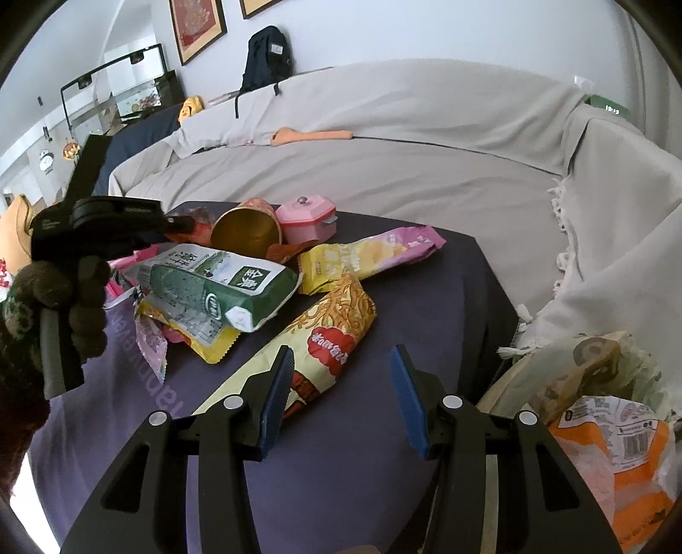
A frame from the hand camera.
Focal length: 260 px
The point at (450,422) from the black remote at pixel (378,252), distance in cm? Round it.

I can't see the black remote here.

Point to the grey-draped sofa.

(384,171)

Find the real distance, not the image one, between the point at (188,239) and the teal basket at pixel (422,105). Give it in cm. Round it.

This photo doesn't show any teal basket.

